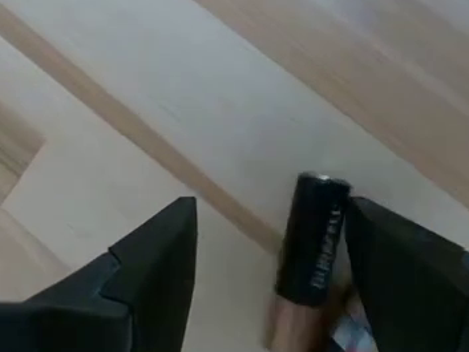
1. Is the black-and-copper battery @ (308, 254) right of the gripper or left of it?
Right.
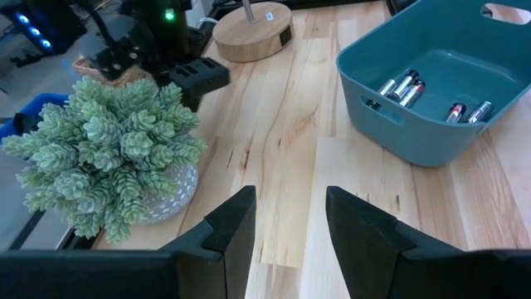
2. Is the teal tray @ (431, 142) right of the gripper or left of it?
Right.
